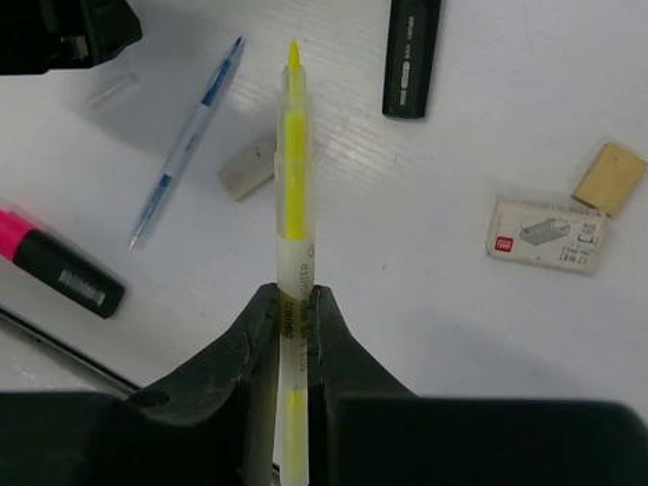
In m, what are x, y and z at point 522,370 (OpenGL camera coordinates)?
(0.109, -0.070, -0.300)

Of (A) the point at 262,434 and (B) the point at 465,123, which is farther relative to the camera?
(B) the point at 465,123

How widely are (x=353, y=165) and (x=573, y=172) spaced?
119 millimetres

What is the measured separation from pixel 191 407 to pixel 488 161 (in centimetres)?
26.2

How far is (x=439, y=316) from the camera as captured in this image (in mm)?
307

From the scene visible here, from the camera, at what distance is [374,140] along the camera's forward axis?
0.310 meters

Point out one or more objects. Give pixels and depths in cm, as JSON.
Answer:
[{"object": "small white printed box", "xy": [544, 233], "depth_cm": 27.4}, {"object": "tan eraser", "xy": [611, 175], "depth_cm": 27.5}, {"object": "blue highlighter", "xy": [416, 18], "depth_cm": 28.8}, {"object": "yellow stick", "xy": [295, 164], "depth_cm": 12.8}]

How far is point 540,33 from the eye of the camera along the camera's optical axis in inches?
11.42

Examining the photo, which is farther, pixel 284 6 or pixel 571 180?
pixel 284 6

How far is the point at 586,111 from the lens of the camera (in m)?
0.287

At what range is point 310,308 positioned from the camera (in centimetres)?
12.7

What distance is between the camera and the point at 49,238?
1.137ft

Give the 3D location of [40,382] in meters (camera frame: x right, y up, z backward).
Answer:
(-0.186, -0.092, -0.354)

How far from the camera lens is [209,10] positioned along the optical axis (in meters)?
0.326

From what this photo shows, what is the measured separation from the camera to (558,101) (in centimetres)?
29.0

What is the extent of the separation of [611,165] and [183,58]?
0.250 meters

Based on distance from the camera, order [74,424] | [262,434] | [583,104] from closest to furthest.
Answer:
[74,424] < [262,434] < [583,104]

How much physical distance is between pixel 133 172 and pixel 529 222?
0.236m
